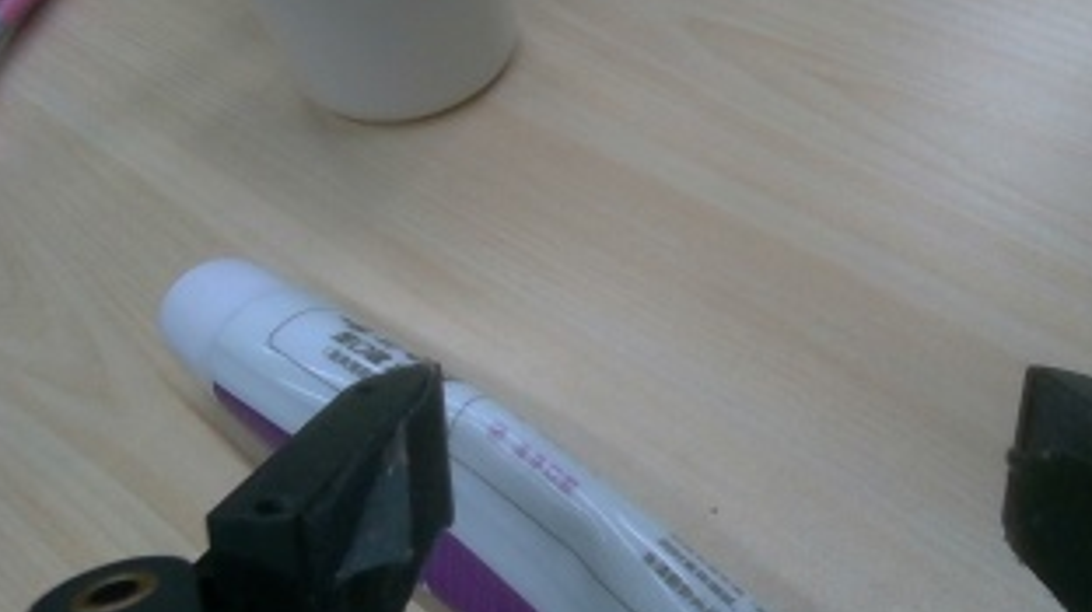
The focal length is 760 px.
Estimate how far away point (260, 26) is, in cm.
25.6
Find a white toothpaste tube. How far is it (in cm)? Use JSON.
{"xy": [572, 582], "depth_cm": 12.0}
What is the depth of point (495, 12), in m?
0.217
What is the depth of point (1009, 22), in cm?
23.6
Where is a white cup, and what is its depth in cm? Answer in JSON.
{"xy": [383, 5], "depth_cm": 19.2}
